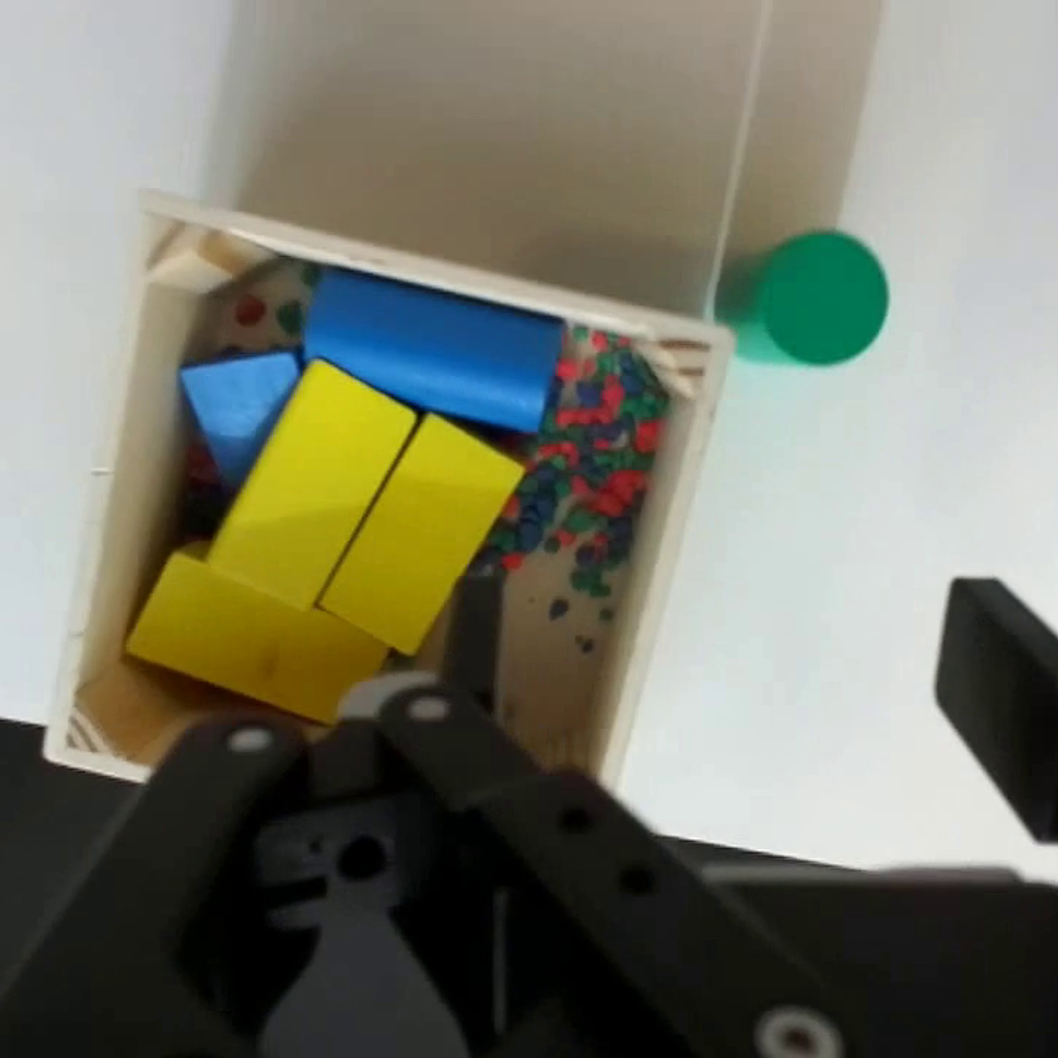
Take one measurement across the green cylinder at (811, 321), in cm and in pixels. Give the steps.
Physical span ≈ 3.3 cm
Endpoints: (779, 244), (831, 366)
Span in pixels = √((831 - 779)² + (366 - 244)²) = 133 px
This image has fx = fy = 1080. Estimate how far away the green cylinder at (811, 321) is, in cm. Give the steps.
Depth = focal length · physical span / span in pixels = 1080 · 3.3 / 133 = 26.8 cm
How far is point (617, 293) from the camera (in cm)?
29.0
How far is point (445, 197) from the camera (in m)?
0.286
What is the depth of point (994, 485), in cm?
29.8
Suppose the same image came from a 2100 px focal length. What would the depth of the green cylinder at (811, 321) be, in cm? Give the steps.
Depth = focal length · physical span / span in pixels = 2100 · 3.3 / 133 = 52.1 cm
